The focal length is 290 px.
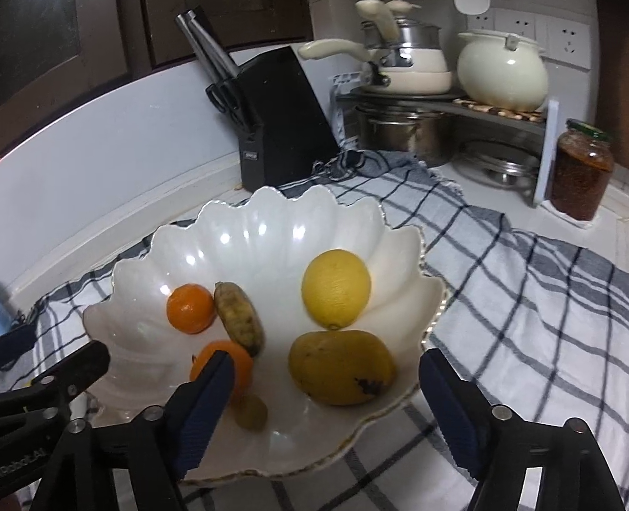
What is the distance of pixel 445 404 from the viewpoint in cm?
7.9

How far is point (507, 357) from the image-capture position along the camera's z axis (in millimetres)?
187

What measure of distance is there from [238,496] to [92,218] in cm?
45.7

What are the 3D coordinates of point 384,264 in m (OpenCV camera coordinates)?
(0.058, 0.007, 0.240)

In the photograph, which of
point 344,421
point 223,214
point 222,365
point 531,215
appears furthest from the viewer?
point 531,215

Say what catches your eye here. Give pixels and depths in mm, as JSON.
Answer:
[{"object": "white scalloped bowl", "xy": [270, 236], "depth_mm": 310}, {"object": "small green-brown fruit", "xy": [252, 411], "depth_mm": 160}, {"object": "mango", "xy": [340, 368], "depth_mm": 157}]

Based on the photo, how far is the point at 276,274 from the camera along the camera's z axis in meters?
0.296

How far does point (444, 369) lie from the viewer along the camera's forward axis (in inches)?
3.54

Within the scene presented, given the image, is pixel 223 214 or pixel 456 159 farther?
pixel 456 159

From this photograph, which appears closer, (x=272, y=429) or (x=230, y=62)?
(x=272, y=429)

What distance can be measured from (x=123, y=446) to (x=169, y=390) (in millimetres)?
164

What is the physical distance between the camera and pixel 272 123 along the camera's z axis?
398mm

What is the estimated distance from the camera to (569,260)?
24.2 cm

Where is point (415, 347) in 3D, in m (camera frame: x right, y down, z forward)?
(0.057, 0.051, 0.153)

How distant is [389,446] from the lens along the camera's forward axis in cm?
15.6

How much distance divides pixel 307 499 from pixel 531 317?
234mm

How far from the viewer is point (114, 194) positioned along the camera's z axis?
395mm

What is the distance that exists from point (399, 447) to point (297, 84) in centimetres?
45.7
